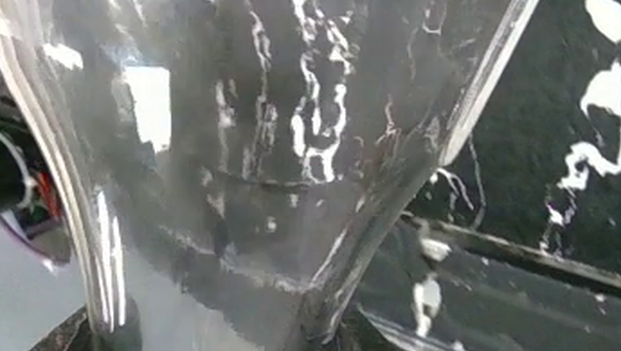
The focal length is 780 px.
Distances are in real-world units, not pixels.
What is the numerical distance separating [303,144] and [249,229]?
0.013m

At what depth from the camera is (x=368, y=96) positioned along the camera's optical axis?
0.100 m

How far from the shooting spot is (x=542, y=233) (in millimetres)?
343

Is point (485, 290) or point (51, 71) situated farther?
point (485, 290)

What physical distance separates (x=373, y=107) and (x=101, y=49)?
35mm

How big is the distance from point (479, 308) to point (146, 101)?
314 mm

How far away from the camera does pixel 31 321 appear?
2.535 ft

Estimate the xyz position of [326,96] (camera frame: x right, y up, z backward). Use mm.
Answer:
(2, 10, -98)

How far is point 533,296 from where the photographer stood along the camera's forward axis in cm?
36.2

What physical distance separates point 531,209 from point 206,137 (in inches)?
10.52

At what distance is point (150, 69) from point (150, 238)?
2.2 cm

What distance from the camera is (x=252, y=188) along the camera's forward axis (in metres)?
0.100

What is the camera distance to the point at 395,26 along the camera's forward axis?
9.9 cm

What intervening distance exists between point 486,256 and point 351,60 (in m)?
0.288

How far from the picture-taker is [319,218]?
102 millimetres

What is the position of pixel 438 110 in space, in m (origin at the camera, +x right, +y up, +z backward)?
(0.017, 0.008, -0.105)

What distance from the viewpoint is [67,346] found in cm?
10.8

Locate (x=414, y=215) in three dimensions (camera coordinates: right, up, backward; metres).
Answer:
(0.050, -0.020, -0.387)

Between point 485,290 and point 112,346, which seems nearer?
point 112,346

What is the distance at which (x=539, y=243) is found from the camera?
34.7 centimetres
